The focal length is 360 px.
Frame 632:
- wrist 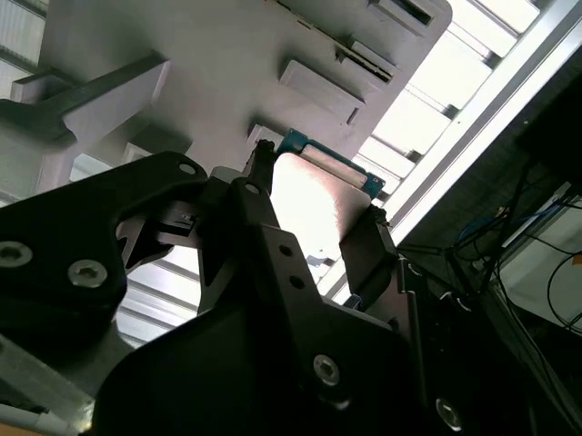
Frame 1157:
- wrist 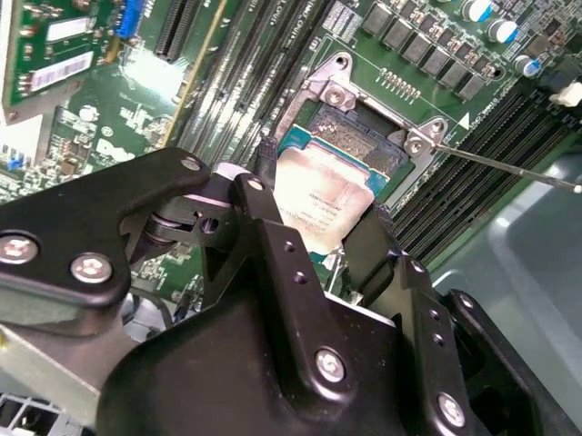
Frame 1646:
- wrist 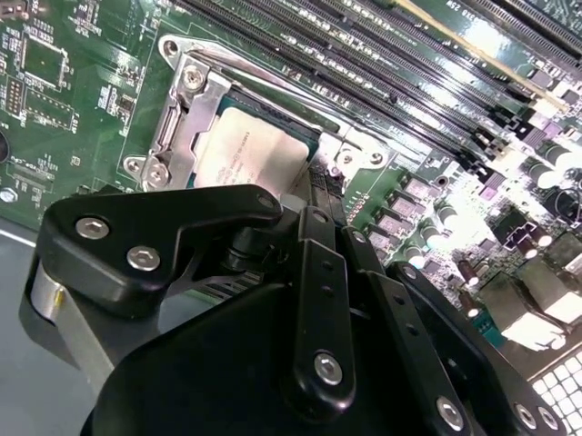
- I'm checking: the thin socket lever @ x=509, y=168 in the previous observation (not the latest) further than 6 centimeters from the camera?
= yes
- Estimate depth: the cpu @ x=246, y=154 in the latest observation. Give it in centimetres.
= 15.1
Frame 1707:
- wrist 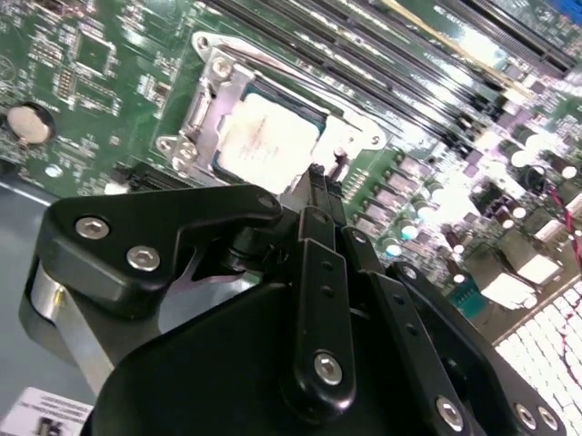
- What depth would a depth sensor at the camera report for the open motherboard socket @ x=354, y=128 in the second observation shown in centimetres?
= 17.1
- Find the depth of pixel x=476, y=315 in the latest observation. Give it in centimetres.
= 22.0
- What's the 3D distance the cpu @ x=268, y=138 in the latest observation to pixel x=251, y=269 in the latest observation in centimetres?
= 8.6
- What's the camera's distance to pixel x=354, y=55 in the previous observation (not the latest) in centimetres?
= 13.4
